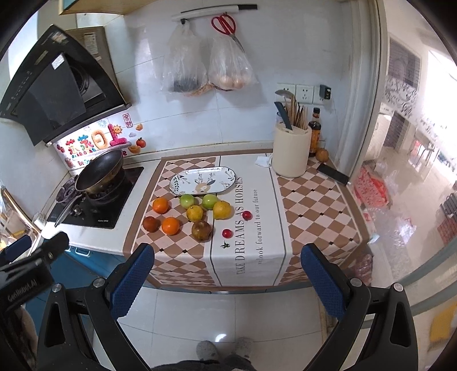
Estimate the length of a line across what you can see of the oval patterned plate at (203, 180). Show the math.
Real span ~ 28.1 cm
Opposite edges: (169, 184), (236, 178)
Span in pixels = sqrt((236 - 169)**2 + (184 - 178)**2) = 67 px
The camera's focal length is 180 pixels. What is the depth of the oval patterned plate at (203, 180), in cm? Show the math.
Depth = focal length * real span / span in pixels = 180 * 28.1 / 67 = 75.5 cm
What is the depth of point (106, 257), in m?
0.63
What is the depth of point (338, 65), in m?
0.51
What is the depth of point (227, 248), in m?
0.52
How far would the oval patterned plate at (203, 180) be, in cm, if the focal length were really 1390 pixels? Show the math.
Depth = focal length * real span / span in pixels = 1390 * 28.1 / 67 = 583.0 cm
